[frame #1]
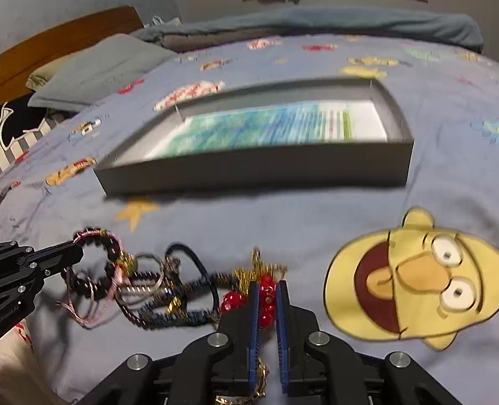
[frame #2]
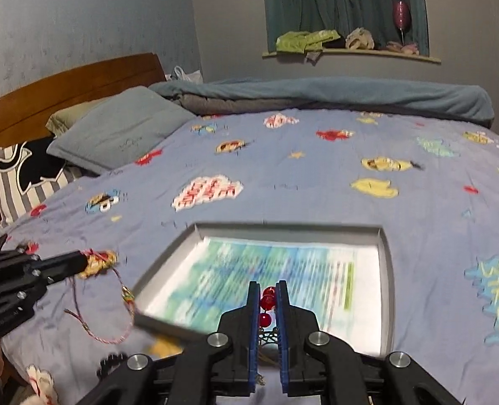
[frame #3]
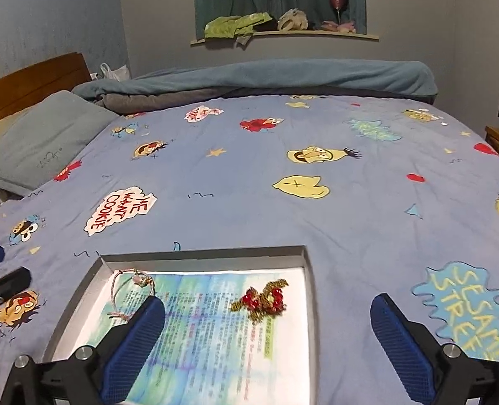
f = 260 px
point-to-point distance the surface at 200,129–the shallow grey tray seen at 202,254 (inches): 22.8
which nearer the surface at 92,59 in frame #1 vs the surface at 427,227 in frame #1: surface at 427,227 in frame #1
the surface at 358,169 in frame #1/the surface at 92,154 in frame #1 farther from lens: surface at 92,154 in frame #1
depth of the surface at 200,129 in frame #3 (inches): 31.1
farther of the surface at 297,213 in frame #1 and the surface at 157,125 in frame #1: surface at 157,125 in frame #1
